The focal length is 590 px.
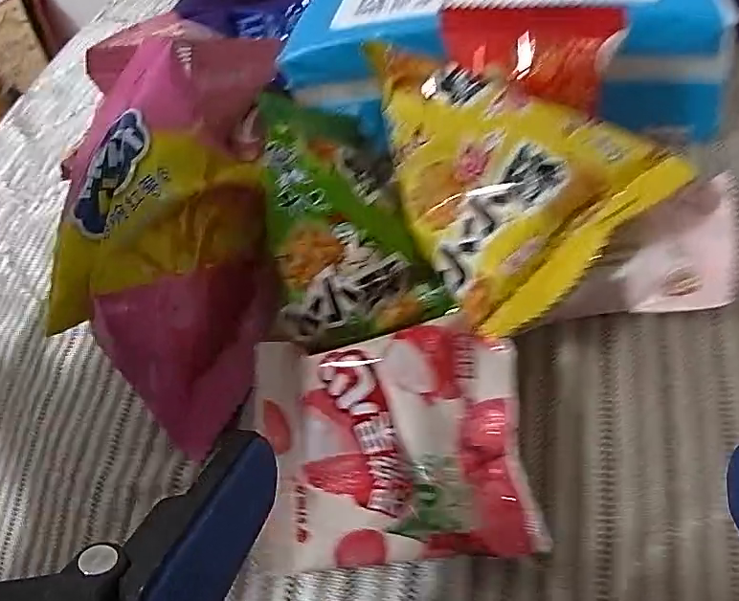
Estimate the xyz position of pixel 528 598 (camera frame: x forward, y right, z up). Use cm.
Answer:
(12.4, 3.4, -7.2)

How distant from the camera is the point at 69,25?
2.525ft

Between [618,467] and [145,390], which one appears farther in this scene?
[145,390]

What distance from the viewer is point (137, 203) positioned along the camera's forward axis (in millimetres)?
155

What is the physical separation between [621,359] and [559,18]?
100 millimetres

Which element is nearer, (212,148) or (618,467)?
(618,467)

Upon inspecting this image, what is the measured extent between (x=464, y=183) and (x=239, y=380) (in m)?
0.091

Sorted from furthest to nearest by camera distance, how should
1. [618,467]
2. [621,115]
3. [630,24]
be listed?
[621,115] → [630,24] → [618,467]

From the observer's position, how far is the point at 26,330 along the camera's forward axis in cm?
24.4

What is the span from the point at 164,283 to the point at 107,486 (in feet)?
0.245

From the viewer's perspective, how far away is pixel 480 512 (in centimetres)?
12.7

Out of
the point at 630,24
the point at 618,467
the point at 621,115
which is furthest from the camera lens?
the point at 621,115

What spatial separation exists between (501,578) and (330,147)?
117 mm

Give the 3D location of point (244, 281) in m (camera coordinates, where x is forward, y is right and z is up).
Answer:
(0.182, -0.039, 0.006)

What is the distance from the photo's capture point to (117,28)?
1.520ft

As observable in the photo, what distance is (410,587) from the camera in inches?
5.32

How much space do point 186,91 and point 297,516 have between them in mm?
130

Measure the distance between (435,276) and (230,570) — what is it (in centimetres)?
9.7

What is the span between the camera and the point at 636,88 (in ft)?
0.571

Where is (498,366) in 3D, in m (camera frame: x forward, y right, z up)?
(0.141, 0.031, -0.016)

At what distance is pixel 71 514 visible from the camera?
17.9cm

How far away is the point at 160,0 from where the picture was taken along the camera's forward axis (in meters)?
0.467

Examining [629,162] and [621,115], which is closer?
[629,162]
